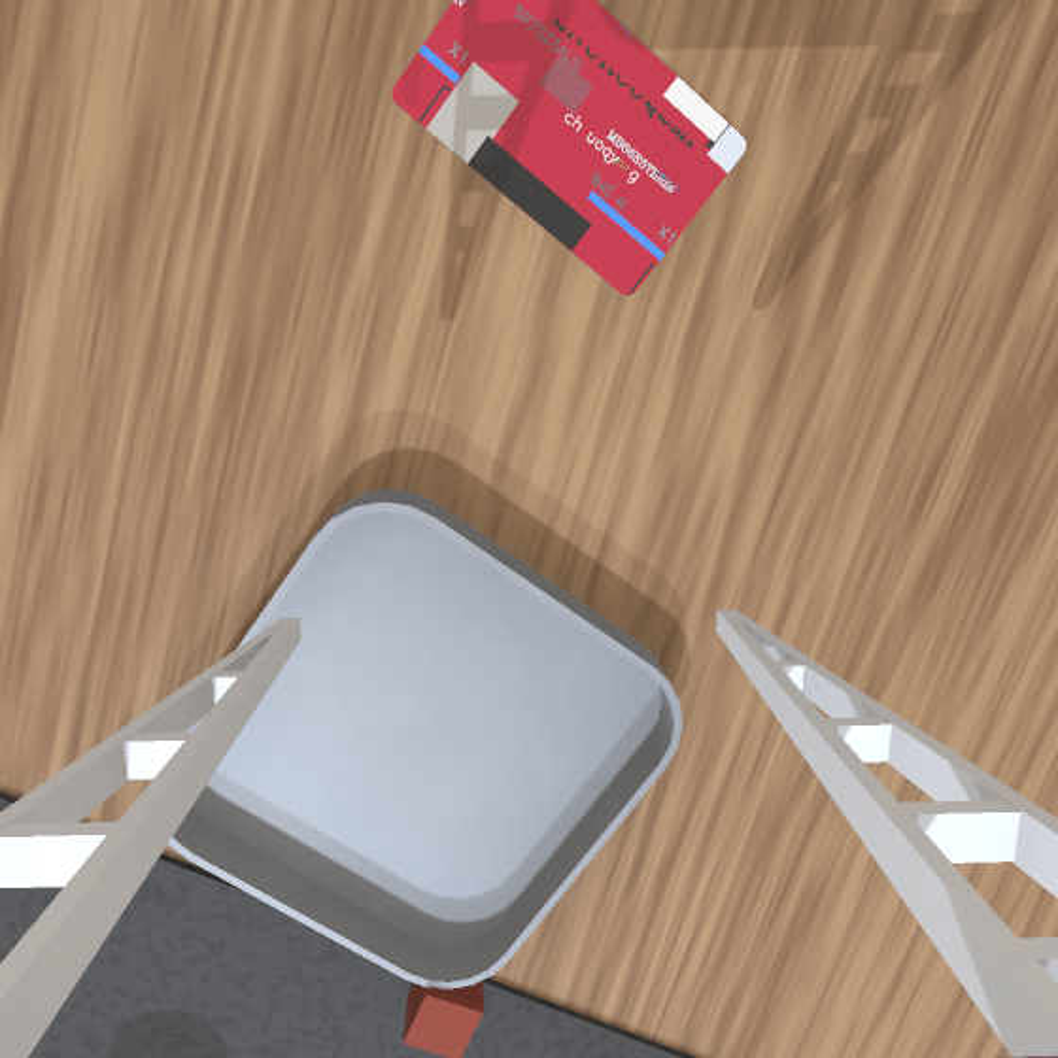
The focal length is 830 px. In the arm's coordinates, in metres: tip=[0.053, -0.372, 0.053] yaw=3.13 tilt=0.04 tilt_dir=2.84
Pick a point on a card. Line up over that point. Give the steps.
Card: pixel (573, 125)
Spot straight below the gripper: (495, 517)
Error right in the picture ≈ 0.024 m
Error up in the picture ≈ 0.110 m
Picture right, in the arm's axes = (cos(yaw), sin(yaw)) = (cos(3.13), sin(3.13)) = (-1.000, 0.012)
Picture up, in the arm's axes = (-sin(yaw), cos(yaw)) = (-0.012, -1.000)
Move = error right × picture right + error up × picture up = 0.024 × (-1.000, 0.012) + 0.110 × (-0.012, -1.000) = (-0.025, -0.110) m
Target = tip + move = (0.053, -0.372) + (-0.025, -0.110) = (0.028, -0.482) m
Distance to move = √((-0.025)² + (-0.110)²) = 0.113 m
Lined up before moving (within 0.02 m)? 0.113 ≥ 0.02, so no
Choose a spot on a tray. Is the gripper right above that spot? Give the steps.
Tray: pixel (431, 745)
Spot straight below the gripper: (495, 517)
Error right in the picture ≈ -0.022 m
Error up in the picture ≈ -0.074 m
Picture right, in the arm's axes = (cos(yaw), sin(yaw)) = (cos(3.13), sin(3.13)) = (-1.000, 0.012)
Picture up, in the arm's axes = (-sin(yaw), cos(yaw)) = (-0.012, -1.000)
Move = error right × picture right + error up × picture up = -0.022 × (-1.000, 0.012) + (-0.074) × (-0.012, -1.000) = (0.023, 0.074) m
Target = tip + move = (0.053, -0.372) + (0.023, 0.074) = (0.076, -0.298) m
Distance to move = √(0.023² + 0.074²) = 0.077 m
Lined up (within 0.02 m)? 0.077 ≥ 0.02, so no
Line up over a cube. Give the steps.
Cube: pixel (443, 1019)
Spot straight below the gripper: (495, 517)
Error right in the picture ≈ -0.021 m
Error up in the picture ≈ -0.160 m
Picture right, in the arm's axes = (cos(yaw), sin(yaw)) = (cos(3.13), sin(3.13)) = (-1.000, 0.012)
Picture up, in the arm's axes = (-sin(yaw), cos(yaw)) = (-0.012, -1.000)
Move = error right × picture right + error up × picture up = -0.021 × (-1.000, 0.012) + (-0.160) × (-0.012, -1.000) = (0.023, 0.160) m
Target = tip + move = (0.053, -0.372) + (0.023, 0.160) = (0.076, -0.212) m
Distance to move = √(0.023² + 0.160²) = 0.162 m
Lined up before moving (within 0.02 m)? 0.162 ≥ 0.02, so no
